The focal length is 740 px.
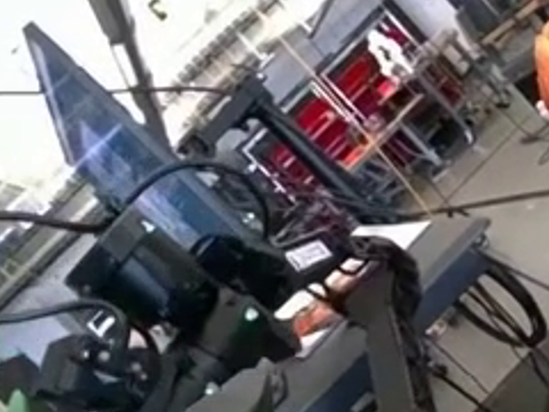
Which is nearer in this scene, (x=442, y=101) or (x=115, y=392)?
(x=115, y=392)

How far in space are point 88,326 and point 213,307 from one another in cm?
8.5

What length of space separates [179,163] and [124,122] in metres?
0.084

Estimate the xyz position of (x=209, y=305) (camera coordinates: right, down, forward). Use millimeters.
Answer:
(-41, 64, 477)

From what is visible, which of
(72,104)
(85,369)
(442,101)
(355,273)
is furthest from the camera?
(442,101)

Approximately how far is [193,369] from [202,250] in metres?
0.085

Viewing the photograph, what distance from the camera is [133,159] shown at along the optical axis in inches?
38.65

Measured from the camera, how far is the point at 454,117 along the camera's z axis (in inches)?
194.35

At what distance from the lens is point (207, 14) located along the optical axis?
15.447ft

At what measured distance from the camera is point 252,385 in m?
0.097

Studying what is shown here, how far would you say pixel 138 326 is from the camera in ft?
1.485

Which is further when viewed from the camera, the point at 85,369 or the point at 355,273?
the point at 355,273

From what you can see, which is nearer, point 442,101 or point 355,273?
point 355,273

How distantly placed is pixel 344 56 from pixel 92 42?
5.486 feet

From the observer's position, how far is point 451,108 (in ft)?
16.181

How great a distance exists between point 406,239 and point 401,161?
3.838 meters

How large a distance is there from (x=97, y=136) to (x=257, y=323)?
64.0cm

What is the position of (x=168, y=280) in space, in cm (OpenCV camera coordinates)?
(-6.5, 4.7, 46.2)

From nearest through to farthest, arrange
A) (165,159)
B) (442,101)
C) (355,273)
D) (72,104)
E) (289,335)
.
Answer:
(289,335) → (355,273) → (165,159) → (72,104) → (442,101)

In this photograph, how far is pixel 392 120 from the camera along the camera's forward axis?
4910mm

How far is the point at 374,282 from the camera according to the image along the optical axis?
27.94 inches

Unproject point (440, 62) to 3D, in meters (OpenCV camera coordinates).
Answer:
(1.101, -0.936, 4.908)

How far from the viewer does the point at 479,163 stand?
5076 millimetres
